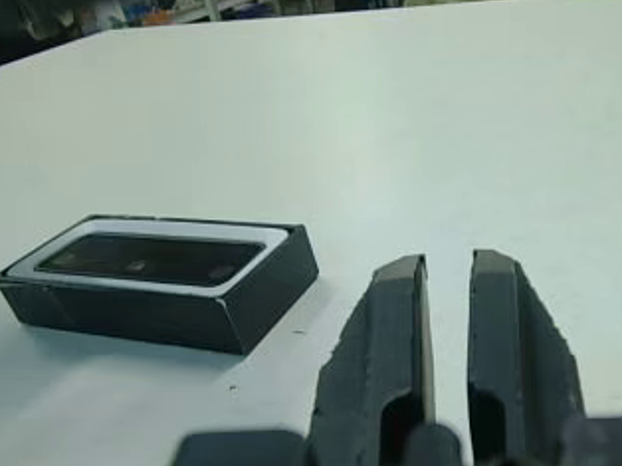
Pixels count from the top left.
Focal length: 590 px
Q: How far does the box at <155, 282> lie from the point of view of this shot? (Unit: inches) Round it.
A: approximately 8 in
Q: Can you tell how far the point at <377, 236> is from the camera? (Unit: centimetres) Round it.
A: approximately 25 cm
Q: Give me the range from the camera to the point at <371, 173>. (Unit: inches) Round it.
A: approximately 12 in
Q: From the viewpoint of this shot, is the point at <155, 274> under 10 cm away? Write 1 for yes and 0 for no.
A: 0
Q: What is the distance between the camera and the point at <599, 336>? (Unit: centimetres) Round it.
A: approximately 16 cm
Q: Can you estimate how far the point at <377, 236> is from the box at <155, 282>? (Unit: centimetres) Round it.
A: approximately 9 cm
